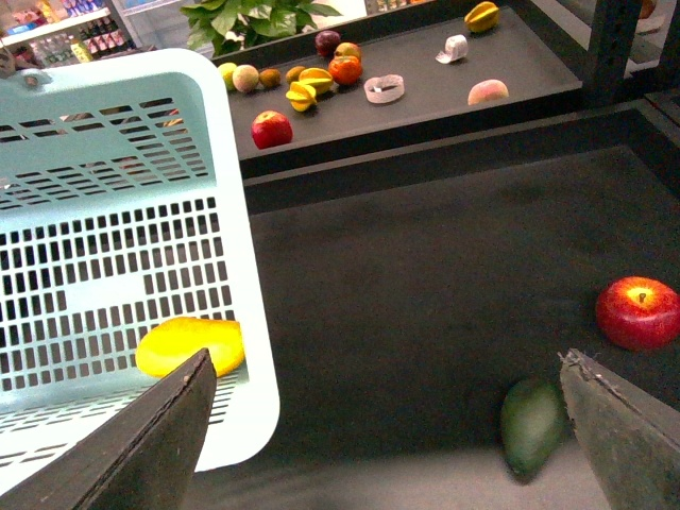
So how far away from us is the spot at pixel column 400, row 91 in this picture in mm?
~998mm
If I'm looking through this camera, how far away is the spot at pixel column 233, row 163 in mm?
~274mm
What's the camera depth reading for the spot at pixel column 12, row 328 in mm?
~466mm
